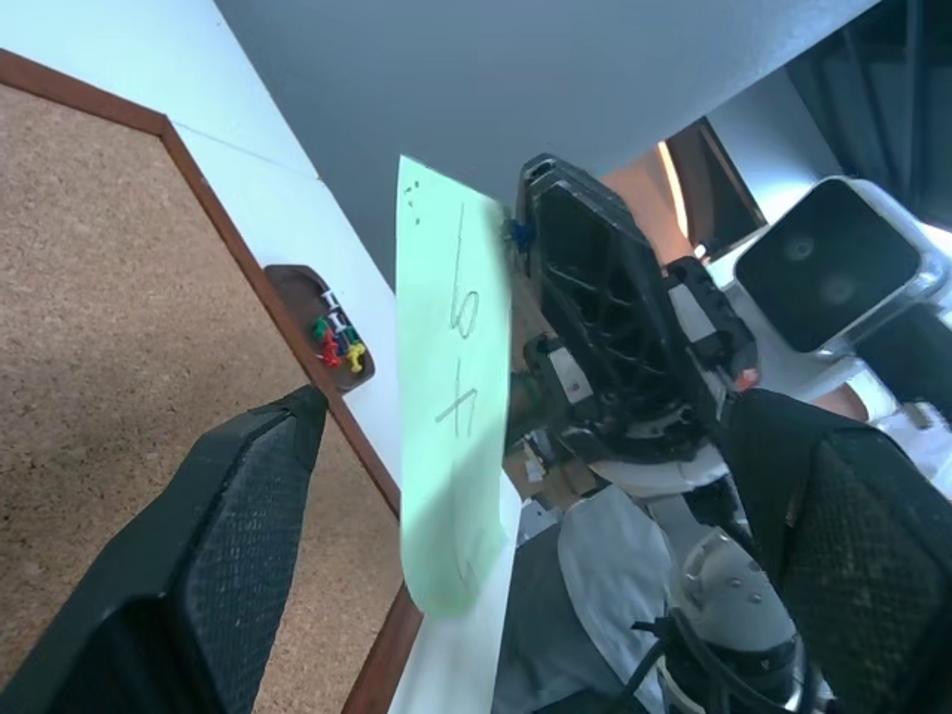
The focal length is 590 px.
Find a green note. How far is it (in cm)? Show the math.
Position in the image: (454, 338)
Endpoints: (452, 180), (452, 616)
Apparent span = 616 - 180 = 436 px
Real span ~ 9.0 cm
Distance = focal length * real span / apparent span = 590 * 9.0 / 436 = 12.2 cm
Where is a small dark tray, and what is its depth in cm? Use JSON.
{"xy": [299, 286], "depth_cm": 37.9}
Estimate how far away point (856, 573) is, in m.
0.066
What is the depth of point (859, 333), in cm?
16.3
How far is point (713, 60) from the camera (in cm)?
85.4
